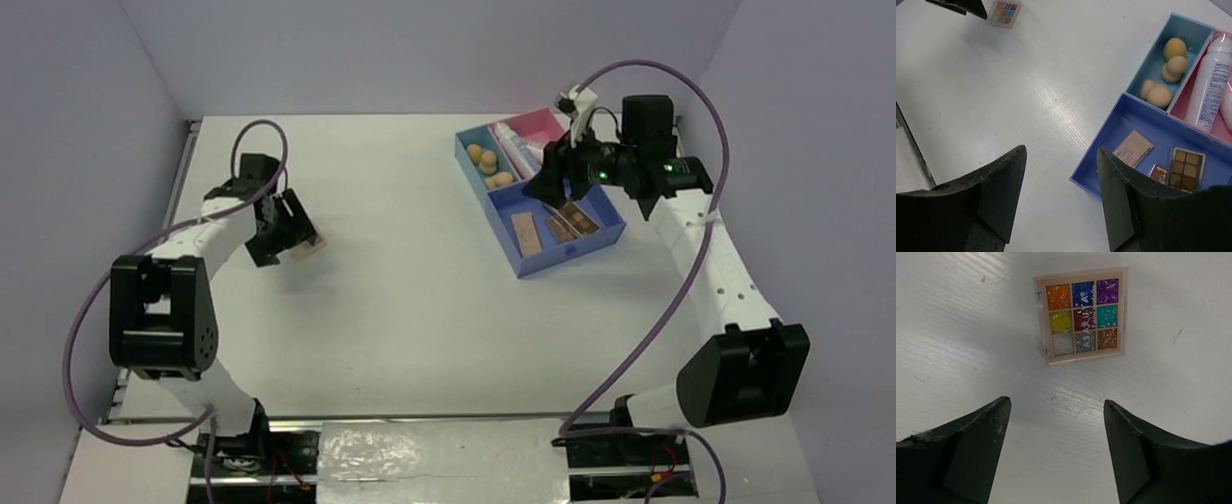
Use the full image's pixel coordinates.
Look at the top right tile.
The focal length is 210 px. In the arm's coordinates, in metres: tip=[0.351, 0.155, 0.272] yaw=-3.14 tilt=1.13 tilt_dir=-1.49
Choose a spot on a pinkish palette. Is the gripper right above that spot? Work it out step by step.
Pinkish palette: pixel (1133, 148)
Where the gripper would land: (1087, 167)
Offset right in the picture ≈ 0.082 m
Offset up in the picture ≈ 0.033 m
Picture right, in the arm's axes = (cos(yaw), sin(yaw)) = (cos(-3.14), sin(-3.14)) = (-1.000, -0.002)
Picture up, in the arm's axes = (-sin(yaw), cos(yaw)) = (0.002, -1.000)
Move = offset right × picture right + offset up × picture up = 0.082 × (-1.000, -0.002) + 0.033 × (0.002, -1.000) = (-0.082, -0.033) m
New position = tip + move = (0.351, 0.155) + (-0.082, -0.033) = (0.269, 0.122) m
Length of the move = √((-0.082)² + (-0.033)²) = 0.088 m
Lined up (within 0.02 m)? 0.088 ≥ 0.02, so no
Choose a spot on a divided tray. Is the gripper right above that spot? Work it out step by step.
Divided tray: pixel (1109, 121)
Where the gripper would land: (1087, 167)
Offset right in the picture ≈ 0.040 m
Offset up in the picture ≈ 0.074 m
Picture right, in the arm's axes = (cos(yaw), sin(yaw)) = (cos(-3.14), sin(-3.14)) = (-1.000, -0.002)
Picture up, in the arm's axes = (-sin(yaw), cos(yaw)) = (0.002, -1.000)
Move = offset right × picture right + offset up × picture up = 0.040 × (-1.000, -0.002) + 0.074 × (0.002, -1.000) = (-0.040, -0.074) m
New position = tip + move = (0.351, 0.155) + (-0.040, -0.074) = (0.311, 0.081) m
Length of the move = √((-0.040)² + (-0.074)²) = 0.084 m
Lined up (within 0.02 m)? 0.084 ≥ 0.02, so no
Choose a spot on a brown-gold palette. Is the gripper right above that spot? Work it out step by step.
Brown-gold palette: pixel (1186, 168)
Where the gripper would land: (1087, 167)
Offset right in the picture ≈ 0.164 m
Offset up in the picture ≈ -0.003 m
Picture right, in the arm's axes = (cos(yaw), sin(yaw)) = (cos(-3.14), sin(-3.14)) = (-1.000, -0.002)
Picture up, in the arm's axes = (-sin(yaw), cos(yaw)) = (0.002, -1.000)
Move = offset right × picture right + offset up × picture up = 0.164 × (-1.000, -0.002) + (-0.003) × (0.002, -1.000) = (-0.164, 0.003) m
New position = tip + move = (0.351, 0.155) + (-0.164, 0.003) = (0.187, 0.158) m
Length of the move = √((-0.164)² + 0.003²) = 0.164 m
Lined up (within 0.02 m)? 0.164 ≥ 0.02, so no
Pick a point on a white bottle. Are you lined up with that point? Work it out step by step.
White bottle: pixel (1210, 78)
Where the gripper would land: (1087, 167)
Offset right in the picture ≈ 0.197 m
Offset up in the picture ≈ 0.131 m
Picture right, in the arm's axes = (cos(yaw), sin(yaw)) = (cos(-3.14), sin(-3.14)) = (-1.000, -0.002)
Picture up, in the arm's axes = (-sin(yaw), cos(yaw)) = (0.002, -1.000)
Move = offset right × picture right + offset up × picture up = 0.197 × (-1.000, -0.002) + 0.131 × (0.002, -1.000) = (-0.197, -0.131) m
New position = tip + move = (0.351, 0.155) + (-0.197, -0.131) = (0.154, 0.024) m
Length of the move = √((-0.197)² + (-0.131)²) = 0.237 m
Lined up (within 0.02 m)? 0.237 ≥ 0.02, so no
